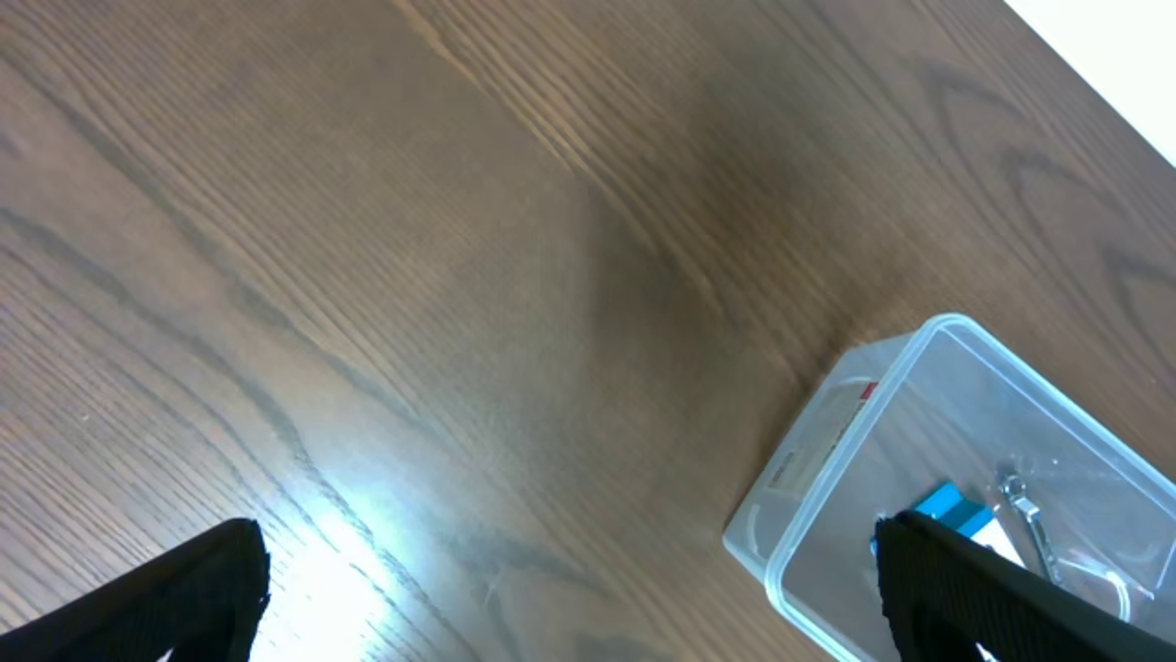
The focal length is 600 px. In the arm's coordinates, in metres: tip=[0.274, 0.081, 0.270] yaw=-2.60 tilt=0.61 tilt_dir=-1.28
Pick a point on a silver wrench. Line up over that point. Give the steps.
Silver wrench: at (1011, 486)
Where the gripper would land: (511, 444)
Gap right in the image ≈ 0.352 m
Gap up in the image ≈ -0.028 m
Image right, in the arm's axes = (cos(yaw), sin(yaw)) = (cos(-2.60), sin(-2.60)) = (-0.857, -0.516)
Image up, in the arm's axes = (-sin(yaw), cos(yaw)) = (0.516, -0.857)
Move = gap right × image right + gap up × image up = 0.352 × (-0.857, -0.516) + (-0.028) × (0.516, -0.857) = (-0.316, -0.158) m
Target = tip + move = (0.274, 0.081) + (-0.316, -0.158) = (-0.042, -0.077) m
Distance to move = √((-0.316)² + (-0.158)²) = 0.353 m
Lined up before the move (within 0.02 m)? 0.353 ≥ 0.02, so no
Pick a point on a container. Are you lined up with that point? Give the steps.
Container: at (932, 412)
Where the gripper would land: (511, 444)
Gap right in the image ≈ 0.292 m
Gap up in the image ≈ 0.023 m
Image right, in the arm's axes = (cos(yaw), sin(yaw)) = (cos(-2.60), sin(-2.60)) = (-0.857, -0.516)
Image up, in the arm's axes = (-sin(yaw), cos(yaw)) = (0.516, -0.857)
Move = gap right × image right + gap up × image up = 0.292 × (-0.857, -0.516) + 0.023 × (0.516, -0.857) = (-0.238, -0.170) m
Target = tip + move = (0.274, 0.081) + (-0.238, -0.170) = (0.036, -0.089) m
Distance to move = √((-0.238)² + (-0.170)²) = 0.292 m
Lined up (within 0.02 m)? 0.292 ≥ 0.02, so no
